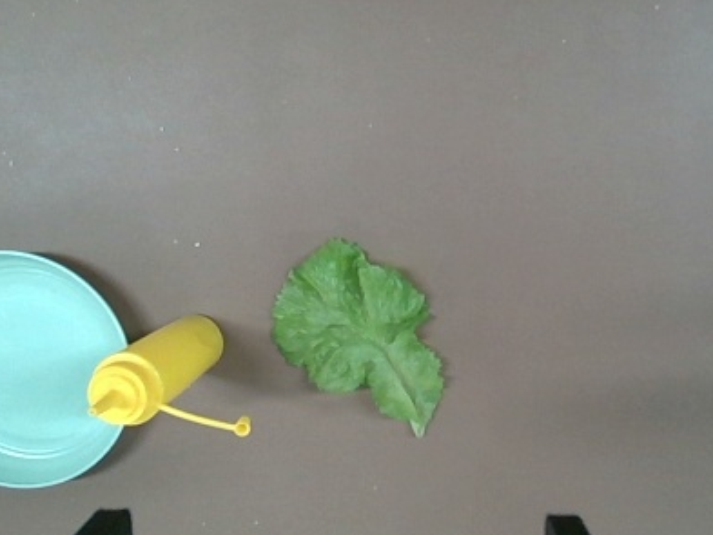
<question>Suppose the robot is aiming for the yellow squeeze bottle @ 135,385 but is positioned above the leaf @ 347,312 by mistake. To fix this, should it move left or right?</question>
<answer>Left</answer>
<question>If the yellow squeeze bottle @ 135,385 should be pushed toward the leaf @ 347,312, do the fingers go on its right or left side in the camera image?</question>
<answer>Left</answer>
